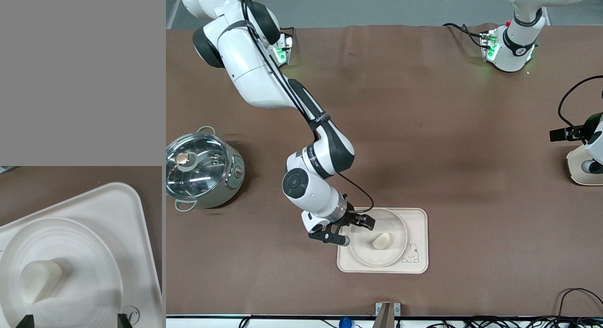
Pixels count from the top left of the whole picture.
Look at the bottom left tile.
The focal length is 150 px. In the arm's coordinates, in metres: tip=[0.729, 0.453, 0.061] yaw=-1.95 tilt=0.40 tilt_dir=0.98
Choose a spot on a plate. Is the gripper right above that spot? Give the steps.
Plate: at (61, 285)
Going straight down, the gripper lands at: (92, 303)
Gap right in the picture: about -0.048 m
Gap up in the picture: about 0.023 m
Picture right, in the arm's axes = (cos(yaw), sin(yaw)) = (cos(-1.95), sin(-1.95)) = (-0.370, -0.929)
Picture up, in the arm's axes = (-sin(yaw), cos(yaw)) = (0.929, -0.370)
Move = gap right * picture right + gap up * picture up = -0.048 * (-0.370, -0.929) + 0.023 * (0.929, -0.370) = (0.039, 0.036) m
Target = tip + move = (0.729, 0.453) + (0.039, 0.036) = (0.768, 0.489) m
Length of the move = sqrt(0.039^2 + 0.036^2) = 0.053 m
Lined up (within 0.02 m)? 0.053 >= 0.02, so no
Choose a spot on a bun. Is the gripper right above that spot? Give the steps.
Bun: at (40, 281)
Going straight down, the gripper lands at: (92, 303)
Gap right in the picture: about -0.055 m
Gap up in the picture: about 0.034 m
Picture right, in the arm's axes = (cos(yaw), sin(yaw)) = (cos(-1.95), sin(-1.95)) = (-0.370, -0.929)
Picture up, in the arm's axes = (-sin(yaw), cos(yaw)) = (0.929, -0.370)
Move = gap right * picture right + gap up * picture up = -0.055 * (-0.370, -0.929) + 0.034 * (0.929, -0.370) = (0.052, 0.039) m
Target = tip + move = (0.729, 0.453) + (0.052, 0.039) = (0.781, 0.492) m
Length of the move = sqrt(0.052^2 + 0.039^2) = 0.065 m
Lined up (within 0.02 m)? 0.065 >= 0.02, so no
